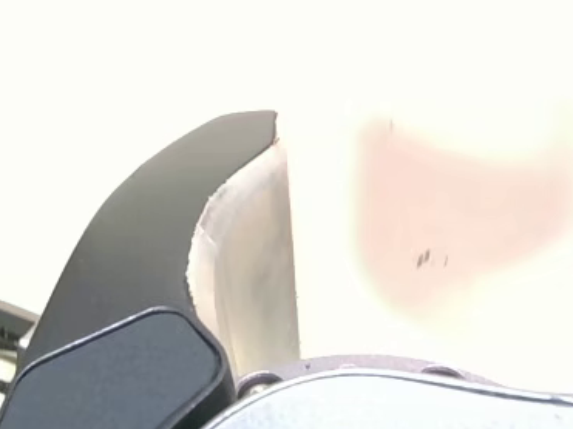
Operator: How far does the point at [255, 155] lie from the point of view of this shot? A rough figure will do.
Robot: About 10 centimeters.
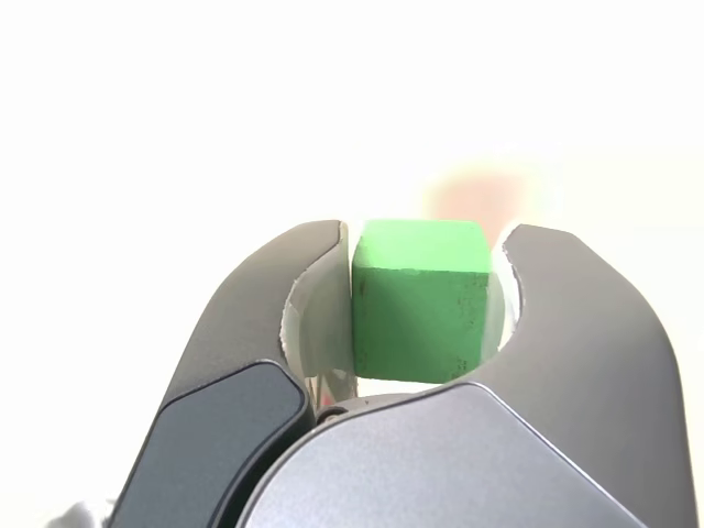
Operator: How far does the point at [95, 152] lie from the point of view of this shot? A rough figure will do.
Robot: About 25 centimeters.
